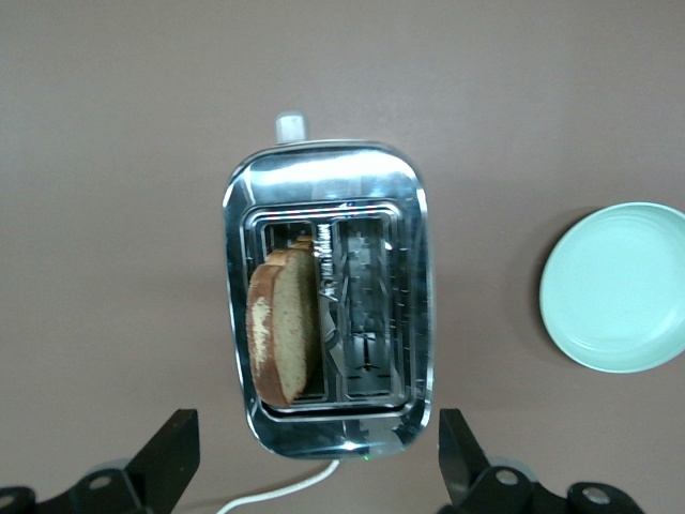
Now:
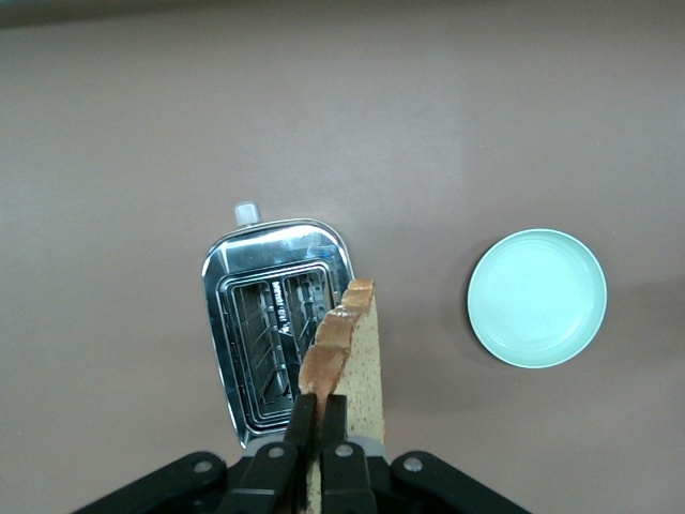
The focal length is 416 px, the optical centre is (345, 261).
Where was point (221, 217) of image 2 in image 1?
[249, 136]
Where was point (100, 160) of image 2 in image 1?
[102, 43]
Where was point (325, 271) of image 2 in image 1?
[395, 218]
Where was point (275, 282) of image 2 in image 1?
[323, 224]
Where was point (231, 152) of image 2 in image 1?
[271, 54]
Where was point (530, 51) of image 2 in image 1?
out of view
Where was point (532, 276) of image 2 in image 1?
[624, 261]
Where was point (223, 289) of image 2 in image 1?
[249, 225]
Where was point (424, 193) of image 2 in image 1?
[508, 139]
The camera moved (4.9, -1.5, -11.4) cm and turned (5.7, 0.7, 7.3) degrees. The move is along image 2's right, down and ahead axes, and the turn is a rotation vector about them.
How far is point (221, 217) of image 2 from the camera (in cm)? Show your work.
Same point in image 1: (249, 136)
Lens distortion: small
With the camera's turn undone = (249, 136) rotated by (-5.7, -0.7, -7.3) degrees = (234, 193)
Disparity in y = 193 - 217 = -24 px
Pixels from centre = 193 - 261 = -68 px
Depth = (focal length × move down - pixels from centre × move ahead) / disparity = (416 × (-1.5) - (-68) × (-11.4)) / (-24) = (-624 - 775.2) / (-24) = -1399.2 / (-24) = 58.3 cm
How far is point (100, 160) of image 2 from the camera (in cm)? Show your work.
Same point in image 1: (102, 43)
Lens distortion: small
With the camera's turn undone = (102, 43) rotated by (-5.7, -0.7, -7.3) degrees = (83, 123)
Disparity in y = 123 - 160 = -37 px
Pixels from centre = 123 - 261 = -138 px
Depth = (focal length × move down - pixels from centre × move ahead) / disparity = (416 × (-1.5) - (-138) × (-11.4)) / (-37) = (-624 - 1573.2) / (-37) = -2197.2 / (-37) = 59.4 cm
